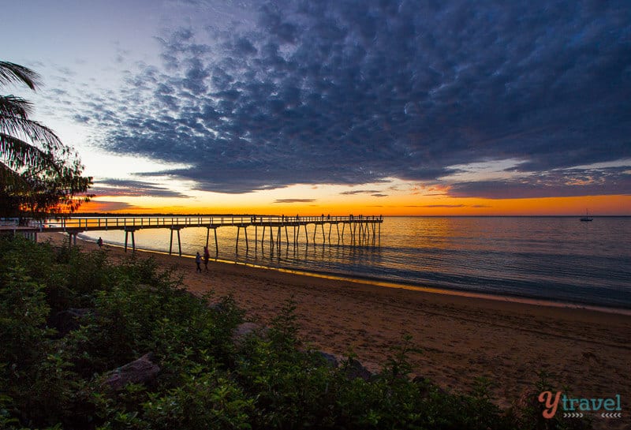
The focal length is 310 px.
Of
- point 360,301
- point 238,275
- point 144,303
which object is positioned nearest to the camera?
point 144,303

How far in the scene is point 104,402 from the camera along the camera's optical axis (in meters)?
3.33

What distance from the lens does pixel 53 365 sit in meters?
3.44

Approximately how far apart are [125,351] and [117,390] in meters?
1.41

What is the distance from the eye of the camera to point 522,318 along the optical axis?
1666cm

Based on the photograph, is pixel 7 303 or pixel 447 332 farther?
pixel 447 332

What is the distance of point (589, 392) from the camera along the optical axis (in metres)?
9.03

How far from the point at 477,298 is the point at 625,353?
30.2 ft

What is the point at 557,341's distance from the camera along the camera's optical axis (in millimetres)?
13273

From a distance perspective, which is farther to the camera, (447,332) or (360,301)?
(360,301)

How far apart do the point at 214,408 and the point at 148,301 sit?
454cm

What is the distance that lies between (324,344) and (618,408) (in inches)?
321

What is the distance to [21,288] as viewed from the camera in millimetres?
4328

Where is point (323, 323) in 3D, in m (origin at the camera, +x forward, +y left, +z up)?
(14.01, -0.37, -4.85)

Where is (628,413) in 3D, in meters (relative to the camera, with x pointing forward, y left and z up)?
(7.86, -7.88, -5.01)

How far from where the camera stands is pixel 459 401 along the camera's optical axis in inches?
177

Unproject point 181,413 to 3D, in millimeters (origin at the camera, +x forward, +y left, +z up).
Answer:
(3072, 1325, -1958)

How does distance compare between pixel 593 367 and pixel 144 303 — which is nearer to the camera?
pixel 144 303

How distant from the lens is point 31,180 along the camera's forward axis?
20.1m

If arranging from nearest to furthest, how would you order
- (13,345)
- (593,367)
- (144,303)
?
(13,345) → (144,303) → (593,367)

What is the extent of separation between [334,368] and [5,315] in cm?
461

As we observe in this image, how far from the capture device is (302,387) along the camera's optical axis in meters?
4.08

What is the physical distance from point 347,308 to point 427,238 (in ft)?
203
